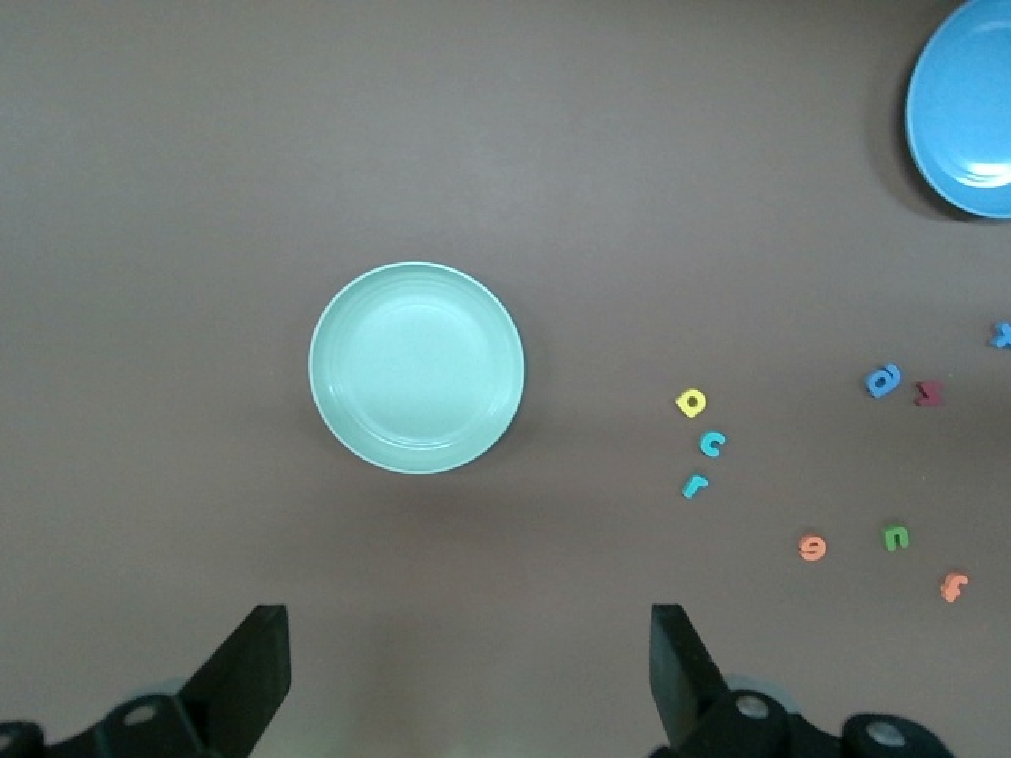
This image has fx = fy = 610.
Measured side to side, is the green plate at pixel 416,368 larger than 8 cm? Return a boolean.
true

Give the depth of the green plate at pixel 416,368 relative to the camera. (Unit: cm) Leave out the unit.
58.4

